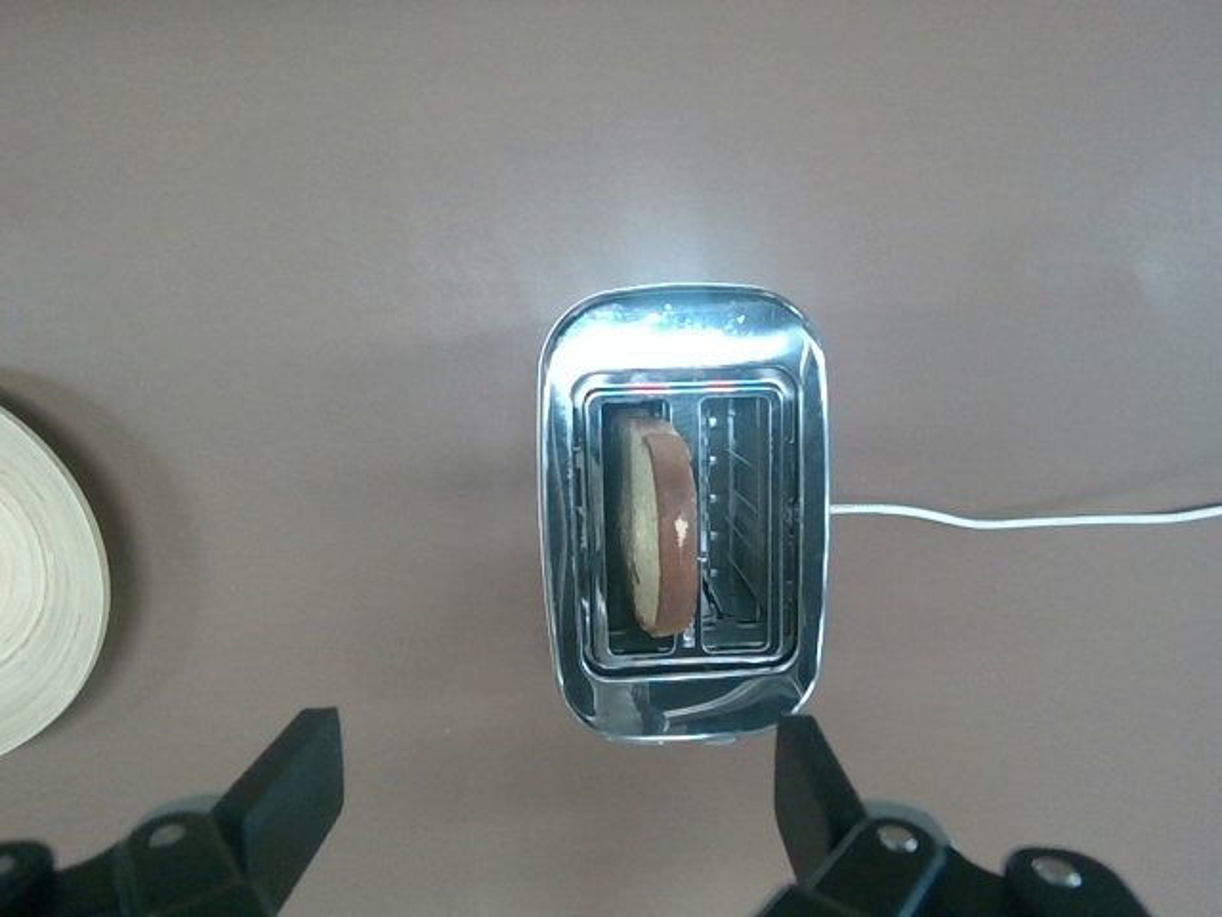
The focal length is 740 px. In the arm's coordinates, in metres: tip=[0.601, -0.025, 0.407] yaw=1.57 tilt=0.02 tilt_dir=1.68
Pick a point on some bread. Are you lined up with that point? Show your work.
Bread: at (659, 530)
Going straight down, the gripper lands at: (583, 525)
Offset right in the picture ≈ 0.036 m
Offset up in the picture ≈ 0.008 m
Picture right, in the arm's axes = (cos(yaw), sin(yaw)) = (cos(1.57), sin(1.57)) = (0.001, 1.000)
Picture up, in the arm's axes = (-sin(yaw), cos(yaw)) = (-1.000, 0.001)
Move = offset right × picture right + offset up × picture up = 0.036 × (0.001, 1.000) + 0.008 × (-1.000, 0.001) = (-0.008, 0.036) m
New position = tip + move = (0.601, -0.025) + (-0.008, 0.036) = (0.593, 0.011) m
Length of the move = √((-0.008)² + 0.036²) = 0.037 m
Lined up (within 0.02 m)? 0.037 ≥ 0.02, so no
